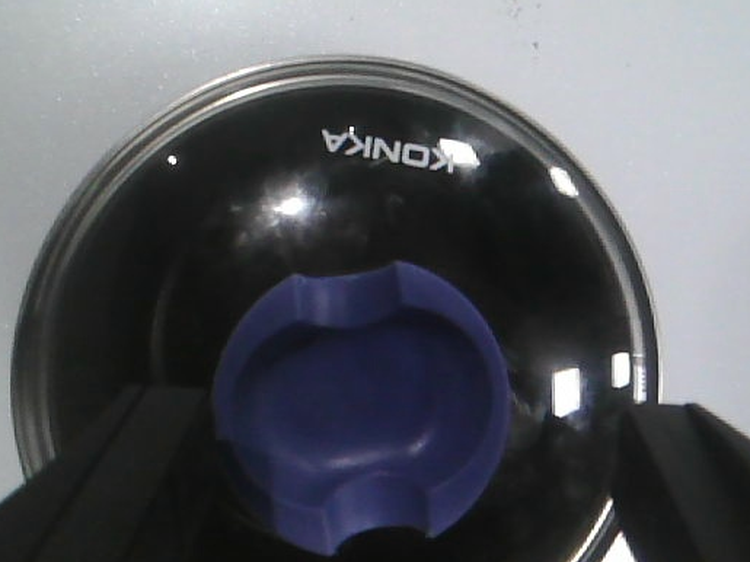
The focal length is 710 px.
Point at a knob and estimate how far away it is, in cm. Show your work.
Location: (363, 401)
Endpoints: (339, 277), (384, 527)
Size in pixels = sqrt((384 - 339)^2 + (527 - 277)^2) = 254 px
Real size ≈ 5.3 cm
Depth = focal length * real size / size in pixels = 710 * 5.3 / 254 = 14.8 cm
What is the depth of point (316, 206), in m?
0.18
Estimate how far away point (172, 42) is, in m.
0.28
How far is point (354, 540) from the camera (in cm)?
18.6
